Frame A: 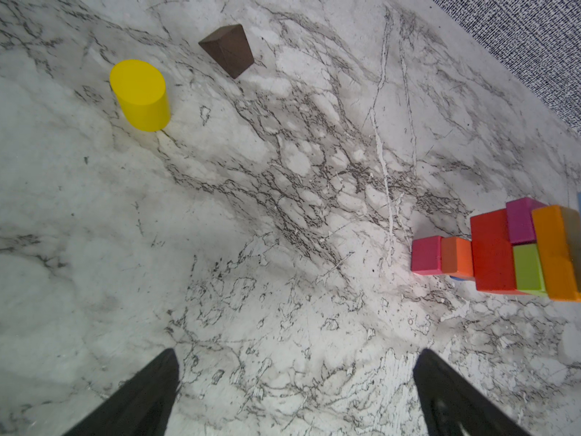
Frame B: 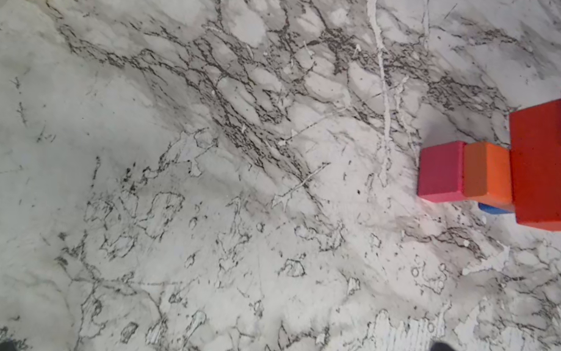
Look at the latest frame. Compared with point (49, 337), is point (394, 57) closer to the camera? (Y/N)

N.

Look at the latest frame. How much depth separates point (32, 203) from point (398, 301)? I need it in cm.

That's about 9.0 centimeters.

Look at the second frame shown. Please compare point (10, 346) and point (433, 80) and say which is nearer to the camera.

Pretty sure it's point (10, 346).

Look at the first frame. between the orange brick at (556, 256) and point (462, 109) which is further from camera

Point (462, 109) is more distant.

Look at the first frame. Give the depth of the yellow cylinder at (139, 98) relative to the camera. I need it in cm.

The camera is 15.4 centimeters from the yellow cylinder at (139, 98).

